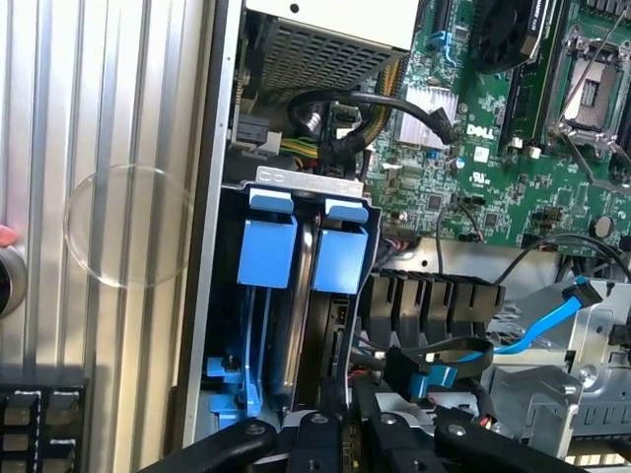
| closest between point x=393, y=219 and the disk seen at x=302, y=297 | The disk seen at x=302, y=297. |
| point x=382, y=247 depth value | 32 cm. |
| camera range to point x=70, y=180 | 28 cm. |
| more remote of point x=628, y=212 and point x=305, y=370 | Point x=628, y=212. |
